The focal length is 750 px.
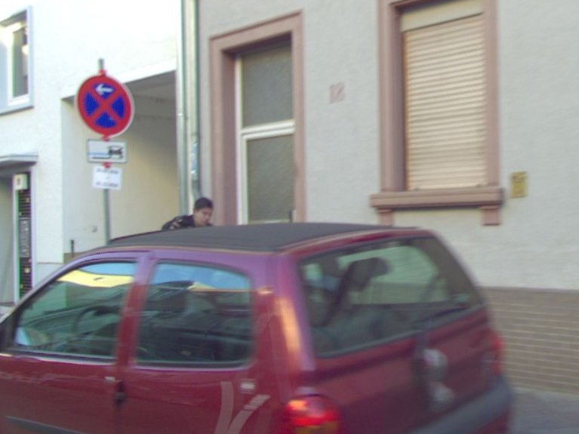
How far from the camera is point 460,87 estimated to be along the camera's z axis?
6.64 metres

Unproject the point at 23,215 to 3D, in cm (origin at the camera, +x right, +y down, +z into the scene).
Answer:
(-415, -2, 1236)

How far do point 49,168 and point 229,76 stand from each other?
419cm

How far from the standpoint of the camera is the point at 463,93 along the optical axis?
262 inches

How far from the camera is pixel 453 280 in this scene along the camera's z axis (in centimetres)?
334

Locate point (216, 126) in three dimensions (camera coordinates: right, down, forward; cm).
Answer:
(-82, -103, 893)

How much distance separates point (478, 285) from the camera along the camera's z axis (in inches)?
137

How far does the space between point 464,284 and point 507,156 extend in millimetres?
3050

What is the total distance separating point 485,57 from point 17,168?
8543mm

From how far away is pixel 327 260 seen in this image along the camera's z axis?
293 cm

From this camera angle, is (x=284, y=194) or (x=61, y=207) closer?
(x=284, y=194)

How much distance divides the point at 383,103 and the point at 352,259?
13.8 ft

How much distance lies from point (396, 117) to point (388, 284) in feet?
12.9

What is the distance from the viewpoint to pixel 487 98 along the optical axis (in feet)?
21.3

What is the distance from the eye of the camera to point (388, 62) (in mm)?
7062

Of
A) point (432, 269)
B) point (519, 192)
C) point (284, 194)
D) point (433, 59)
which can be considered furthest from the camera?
point (284, 194)

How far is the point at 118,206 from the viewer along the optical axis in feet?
40.1

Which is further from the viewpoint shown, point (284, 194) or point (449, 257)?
point (284, 194)

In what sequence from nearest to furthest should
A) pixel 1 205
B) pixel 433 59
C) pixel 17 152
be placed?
pixel 433 59, pixel 17 152, pixel 1 205

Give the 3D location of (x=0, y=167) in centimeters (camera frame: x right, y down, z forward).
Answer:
(-474, -81, 1306)

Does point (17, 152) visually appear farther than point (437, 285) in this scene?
Yes

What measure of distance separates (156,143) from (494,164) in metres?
7.64

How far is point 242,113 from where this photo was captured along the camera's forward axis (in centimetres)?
893
